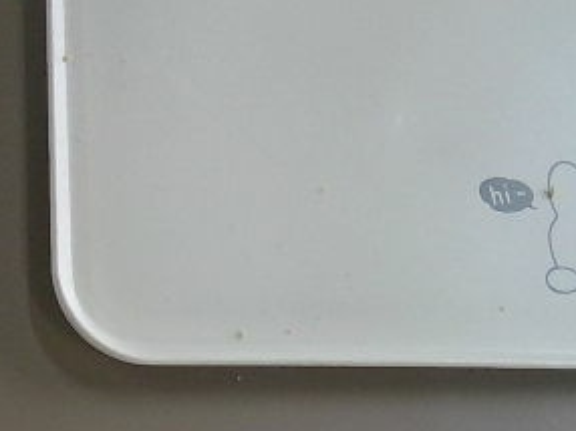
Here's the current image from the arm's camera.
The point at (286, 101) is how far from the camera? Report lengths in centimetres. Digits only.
39.2
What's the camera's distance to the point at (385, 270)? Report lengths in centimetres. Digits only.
38.4
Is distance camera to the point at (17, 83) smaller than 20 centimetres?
no
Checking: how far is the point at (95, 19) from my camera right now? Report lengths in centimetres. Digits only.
36.8
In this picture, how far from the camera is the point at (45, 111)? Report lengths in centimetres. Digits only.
34.6
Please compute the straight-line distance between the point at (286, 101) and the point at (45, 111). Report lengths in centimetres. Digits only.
10.0
